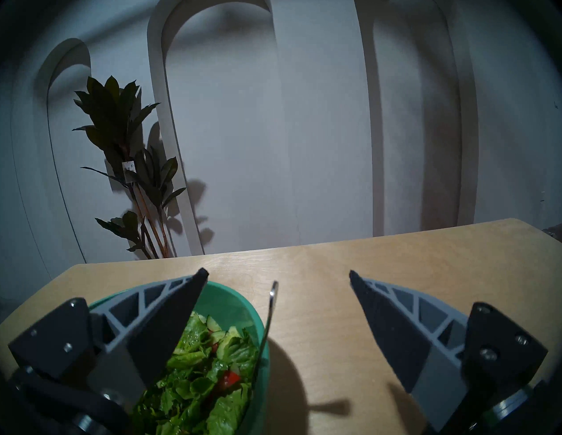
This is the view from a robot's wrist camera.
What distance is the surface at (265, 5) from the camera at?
119.2 cm, roughly.
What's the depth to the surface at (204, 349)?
That's 18.6 cm.
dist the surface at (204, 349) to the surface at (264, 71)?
157.3 cm or so.
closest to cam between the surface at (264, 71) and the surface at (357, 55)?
Closer: the surface at (357, 55)
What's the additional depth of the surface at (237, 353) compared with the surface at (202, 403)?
3.4 cm behind.
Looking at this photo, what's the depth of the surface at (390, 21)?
Maybe 119.9 cm.
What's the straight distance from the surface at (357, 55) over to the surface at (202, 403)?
Straight line: 154.9 cm.
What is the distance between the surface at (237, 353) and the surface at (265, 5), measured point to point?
Around 183.0 cm, point to point.
